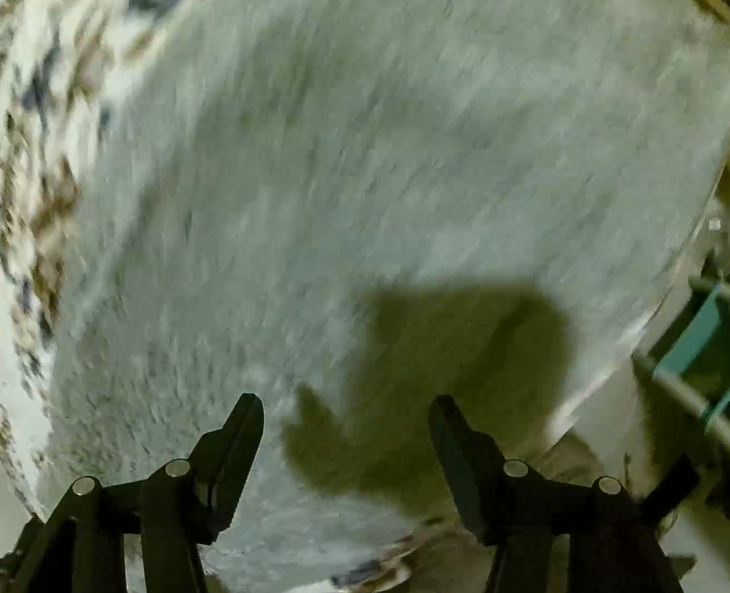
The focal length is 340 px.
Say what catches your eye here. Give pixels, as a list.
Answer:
- fleecy grey pants (376, 158)
- teal-framed rack (723, 357)

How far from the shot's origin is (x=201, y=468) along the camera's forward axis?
0.070 metres

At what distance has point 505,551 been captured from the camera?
0.151 ft

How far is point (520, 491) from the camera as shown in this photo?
0.062 m

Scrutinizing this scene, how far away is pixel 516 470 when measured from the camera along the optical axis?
0.226 ft

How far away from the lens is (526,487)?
0.063 meters

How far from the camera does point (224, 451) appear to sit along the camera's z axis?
3.08 inches

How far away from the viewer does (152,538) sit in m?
0.043
